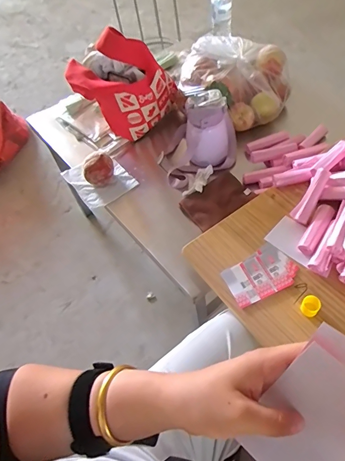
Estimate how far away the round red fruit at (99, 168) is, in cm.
90.5
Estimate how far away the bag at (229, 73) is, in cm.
100.1
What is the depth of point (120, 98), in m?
0.90
